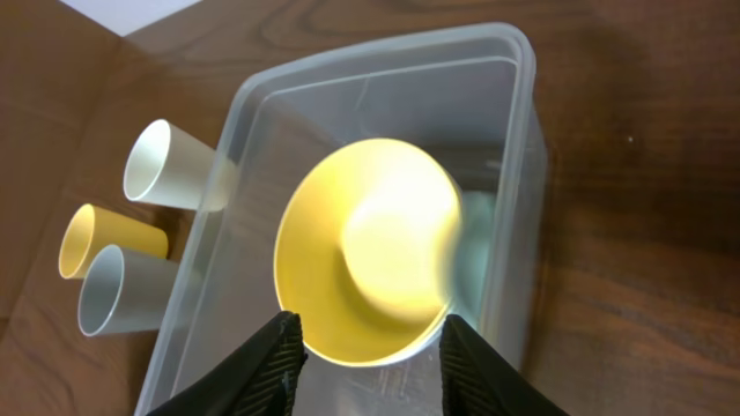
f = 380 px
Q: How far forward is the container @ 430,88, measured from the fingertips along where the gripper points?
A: 113 mm.
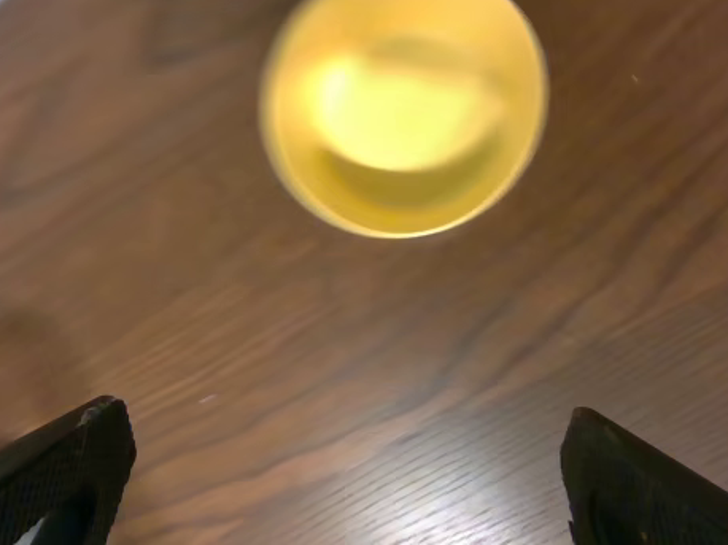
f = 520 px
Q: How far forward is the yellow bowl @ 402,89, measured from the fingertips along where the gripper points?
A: 203 mm.
